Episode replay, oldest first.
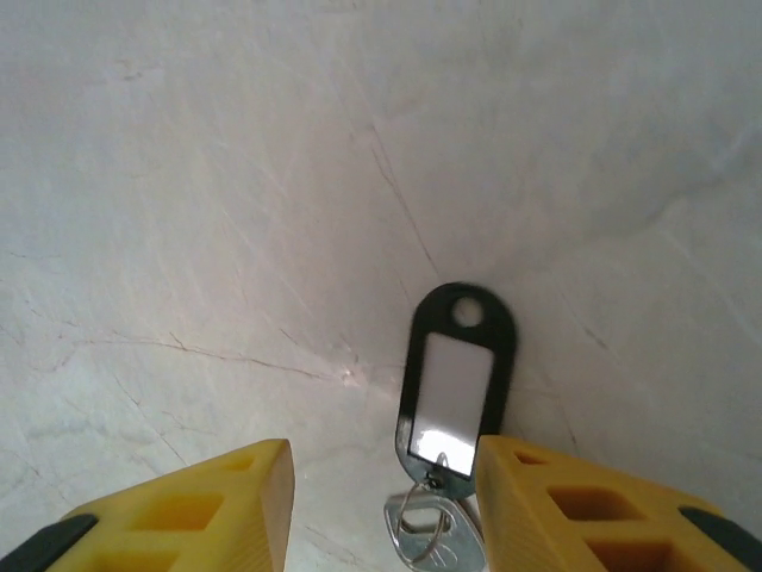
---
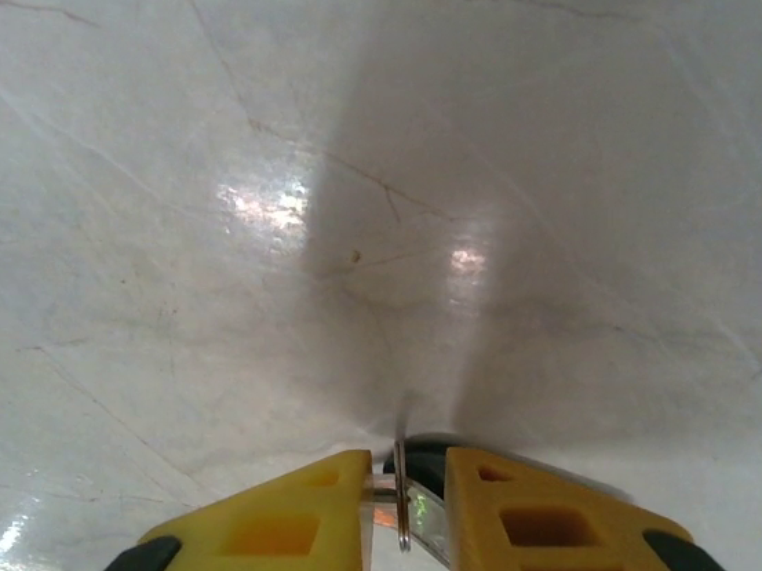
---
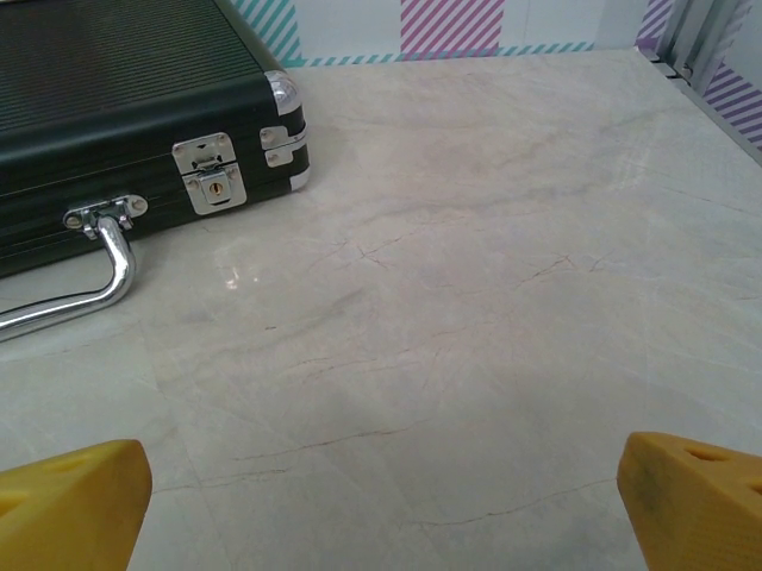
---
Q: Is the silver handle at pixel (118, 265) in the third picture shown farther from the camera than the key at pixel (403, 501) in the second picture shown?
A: Yes.
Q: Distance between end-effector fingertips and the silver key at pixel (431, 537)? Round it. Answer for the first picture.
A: Approximately 3cm.
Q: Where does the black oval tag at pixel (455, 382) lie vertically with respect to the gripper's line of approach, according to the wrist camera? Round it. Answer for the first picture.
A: Up 1cm.
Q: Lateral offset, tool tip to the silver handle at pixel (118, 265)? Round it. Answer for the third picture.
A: Left 12cm.
